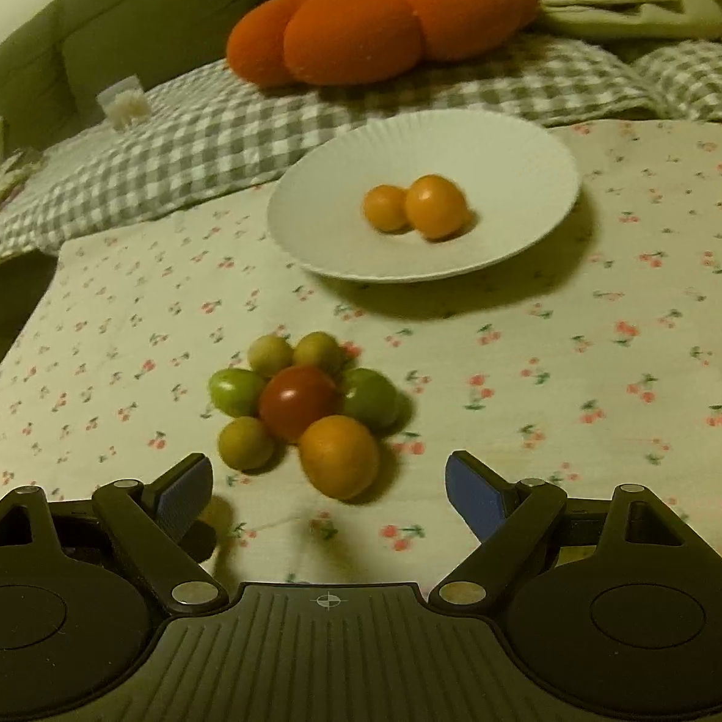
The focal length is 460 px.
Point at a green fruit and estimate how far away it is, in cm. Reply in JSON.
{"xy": [236, 390], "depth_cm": 23.0}
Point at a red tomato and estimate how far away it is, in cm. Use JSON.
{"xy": [300, 395], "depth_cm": 21.0}
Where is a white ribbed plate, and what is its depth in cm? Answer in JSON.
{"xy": [517, 177], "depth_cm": 28.2}
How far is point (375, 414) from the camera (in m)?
0.204
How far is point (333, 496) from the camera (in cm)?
19.1
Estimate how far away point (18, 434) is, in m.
0.311
